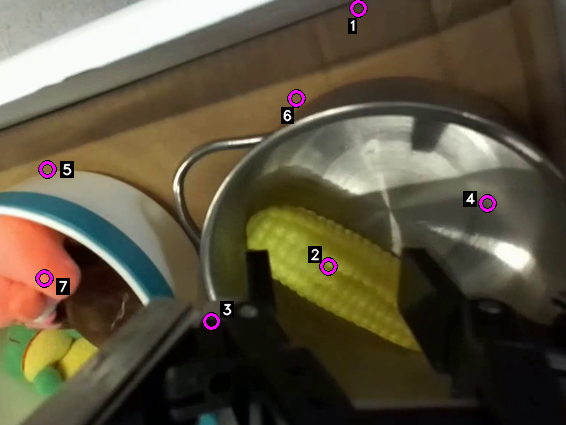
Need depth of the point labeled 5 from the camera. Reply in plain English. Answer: Approximately 248 mm.
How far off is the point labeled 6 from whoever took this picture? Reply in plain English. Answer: Roughly 207 mm.
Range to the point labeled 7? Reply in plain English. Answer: Close to 195 mm.
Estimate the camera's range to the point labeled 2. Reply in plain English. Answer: Maybe 196 mm.
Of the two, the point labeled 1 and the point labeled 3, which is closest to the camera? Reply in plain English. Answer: The point labeled 3 is in front.
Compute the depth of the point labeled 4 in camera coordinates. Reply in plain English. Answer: Its depth is about 187 mm.
